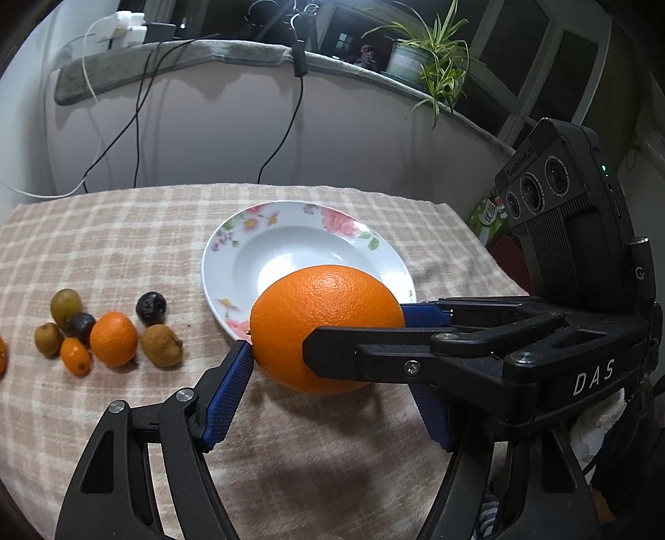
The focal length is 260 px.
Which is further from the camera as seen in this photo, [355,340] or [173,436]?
[355,340]

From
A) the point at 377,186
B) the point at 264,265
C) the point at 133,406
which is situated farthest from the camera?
the point at 377,186

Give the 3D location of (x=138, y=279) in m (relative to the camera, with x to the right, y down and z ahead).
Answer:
(-0.162, 0.003, 0.176)

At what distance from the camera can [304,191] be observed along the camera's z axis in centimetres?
33.9

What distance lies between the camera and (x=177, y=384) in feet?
0.444

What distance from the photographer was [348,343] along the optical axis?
85mm

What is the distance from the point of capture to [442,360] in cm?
6.3

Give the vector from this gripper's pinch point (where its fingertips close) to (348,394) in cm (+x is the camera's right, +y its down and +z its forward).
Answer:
(1.5, 4.9, 3.7)

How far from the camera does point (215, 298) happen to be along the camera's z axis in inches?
6.20

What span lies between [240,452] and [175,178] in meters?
0.466

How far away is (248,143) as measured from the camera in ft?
1.334

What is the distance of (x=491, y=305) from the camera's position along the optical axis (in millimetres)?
110

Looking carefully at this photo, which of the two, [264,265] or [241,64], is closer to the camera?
[264,265]

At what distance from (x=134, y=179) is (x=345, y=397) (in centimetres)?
50.3

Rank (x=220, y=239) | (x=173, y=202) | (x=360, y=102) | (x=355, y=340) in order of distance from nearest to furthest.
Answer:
(x=355, y=340) < (x=220, y=239) < (x=173, y=202) < (x=360, y=102)

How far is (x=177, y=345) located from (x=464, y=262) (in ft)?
1.213

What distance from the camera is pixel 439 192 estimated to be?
66.1 cm

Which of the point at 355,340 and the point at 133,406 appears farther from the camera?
the point at 133,406

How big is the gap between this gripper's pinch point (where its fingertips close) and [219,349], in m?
0.085

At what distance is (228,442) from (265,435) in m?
0.024

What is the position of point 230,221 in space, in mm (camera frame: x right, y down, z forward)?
(-85, -48, 208)

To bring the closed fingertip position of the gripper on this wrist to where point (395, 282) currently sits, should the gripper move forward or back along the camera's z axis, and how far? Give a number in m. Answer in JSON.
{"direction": "forward", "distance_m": 0.099}

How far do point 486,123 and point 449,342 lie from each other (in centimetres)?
199.3

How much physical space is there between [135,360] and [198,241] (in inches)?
5.11

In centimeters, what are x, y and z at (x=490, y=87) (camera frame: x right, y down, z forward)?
(103.5, -120.1, 103.8)

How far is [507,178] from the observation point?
0.112 m

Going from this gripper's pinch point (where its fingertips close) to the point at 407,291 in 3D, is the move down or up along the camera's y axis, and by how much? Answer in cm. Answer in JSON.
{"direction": "up", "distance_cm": 2.1}
